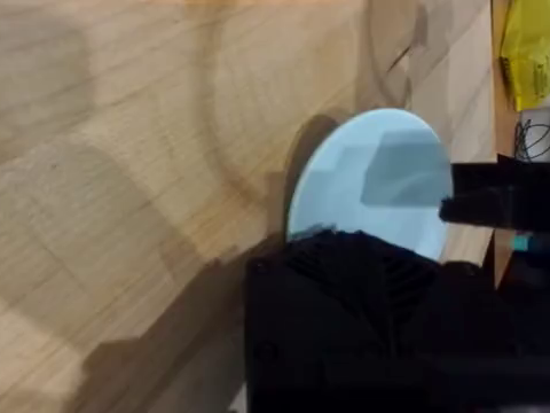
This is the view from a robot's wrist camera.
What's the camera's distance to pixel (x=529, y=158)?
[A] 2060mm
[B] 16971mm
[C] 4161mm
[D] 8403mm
A
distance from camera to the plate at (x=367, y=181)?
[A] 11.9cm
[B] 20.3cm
B
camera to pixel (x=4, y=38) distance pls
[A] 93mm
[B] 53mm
A
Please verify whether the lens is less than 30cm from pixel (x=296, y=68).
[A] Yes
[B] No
A
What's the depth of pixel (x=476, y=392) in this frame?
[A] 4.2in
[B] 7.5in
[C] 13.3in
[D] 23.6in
A
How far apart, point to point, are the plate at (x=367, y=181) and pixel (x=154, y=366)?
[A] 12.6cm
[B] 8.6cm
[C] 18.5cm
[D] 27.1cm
A
